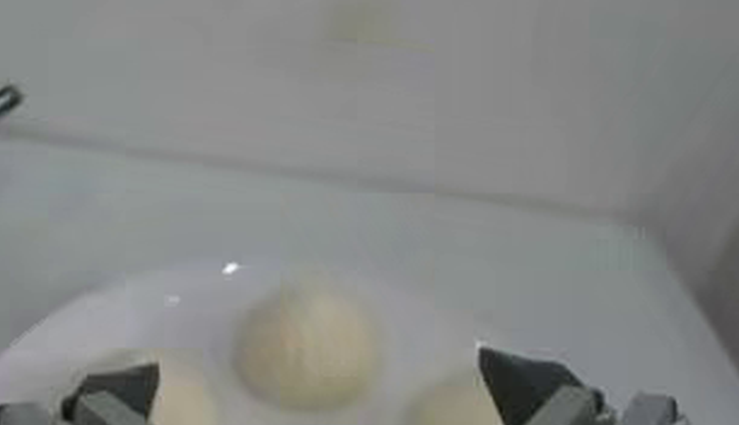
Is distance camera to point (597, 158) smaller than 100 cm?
yes
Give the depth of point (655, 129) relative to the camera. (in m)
The camera is 0.704 m from point (655, 129).
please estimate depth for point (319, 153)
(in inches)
Approximately 27.7 in.
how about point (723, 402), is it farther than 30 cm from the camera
yes
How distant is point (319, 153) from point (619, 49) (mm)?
Roughly 264 mm.
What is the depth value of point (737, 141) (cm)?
It's about 71.1 cm away.
